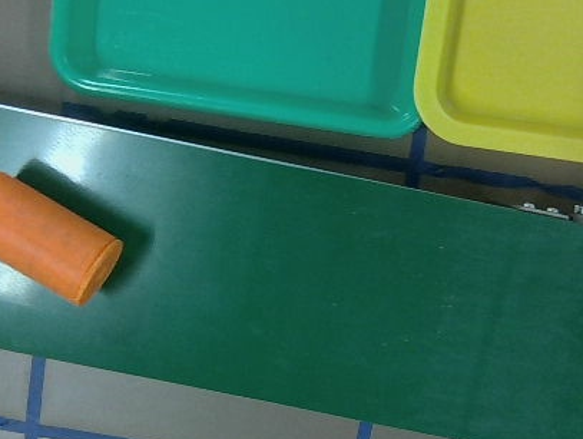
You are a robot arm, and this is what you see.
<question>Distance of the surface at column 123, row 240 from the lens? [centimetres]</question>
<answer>41.1 cm.</answer>
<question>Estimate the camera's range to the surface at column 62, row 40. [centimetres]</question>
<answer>44.3 cm.</answer>
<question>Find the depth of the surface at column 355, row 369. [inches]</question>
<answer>16.2 in.</answer>
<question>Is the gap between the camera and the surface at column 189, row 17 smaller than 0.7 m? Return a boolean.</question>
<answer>True</answer>
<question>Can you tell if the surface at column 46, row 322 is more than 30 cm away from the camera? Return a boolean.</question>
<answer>True</answer>
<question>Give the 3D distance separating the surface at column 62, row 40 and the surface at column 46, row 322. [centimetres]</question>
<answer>18.2 cm.</answer>
